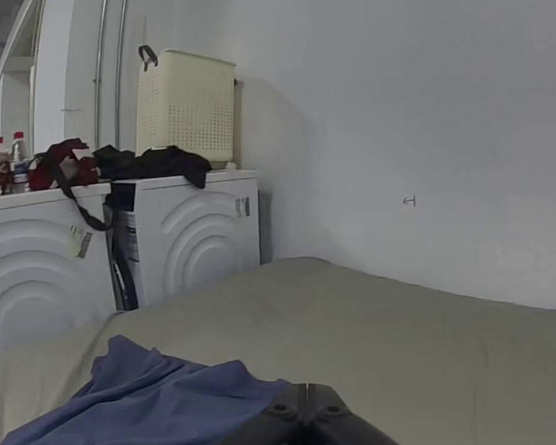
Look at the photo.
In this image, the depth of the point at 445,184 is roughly 104.1 centimetres.
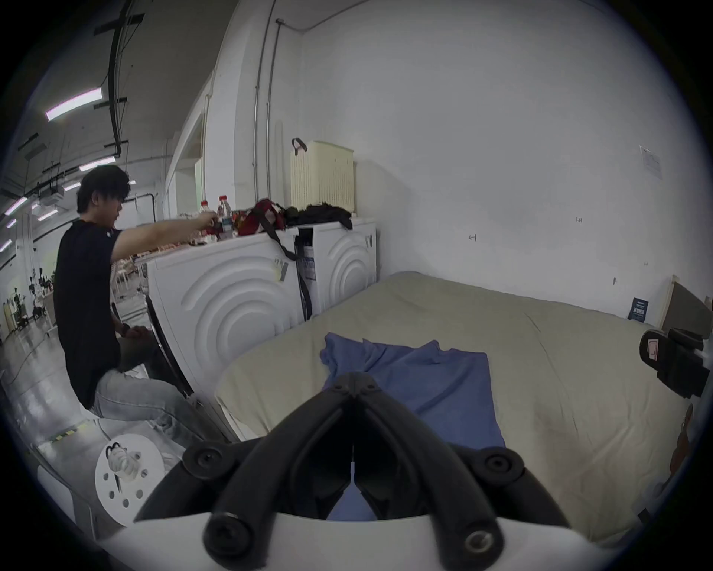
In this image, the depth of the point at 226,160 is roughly 121.9 centimetres.
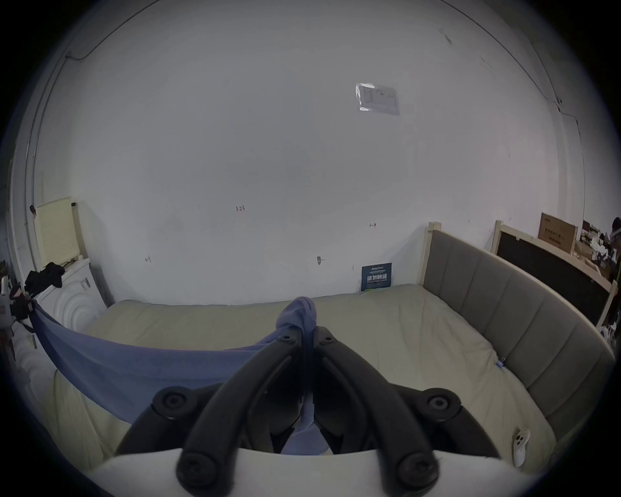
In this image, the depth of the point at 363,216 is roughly 82.6 centimetres.
